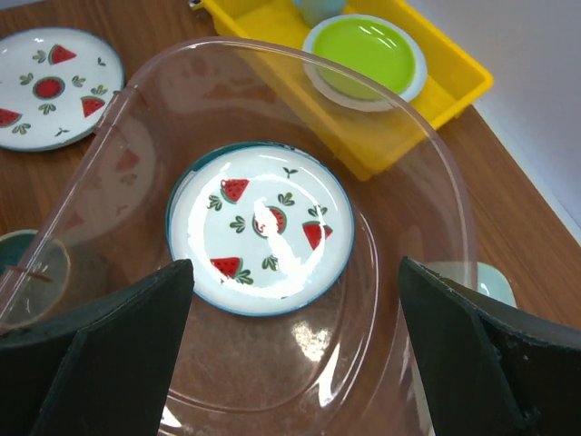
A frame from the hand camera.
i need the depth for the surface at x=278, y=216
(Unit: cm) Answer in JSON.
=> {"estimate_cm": 41.7}
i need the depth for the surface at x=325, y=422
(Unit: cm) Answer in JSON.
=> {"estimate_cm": 37.3}
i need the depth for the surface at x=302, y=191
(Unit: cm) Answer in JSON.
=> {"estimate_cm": 43.0}
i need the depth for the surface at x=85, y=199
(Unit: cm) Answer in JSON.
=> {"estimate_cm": 29.6}
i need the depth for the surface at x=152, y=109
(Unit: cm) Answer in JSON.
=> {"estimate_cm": 34.6}
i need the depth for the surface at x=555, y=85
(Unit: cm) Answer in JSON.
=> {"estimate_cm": 45.7}
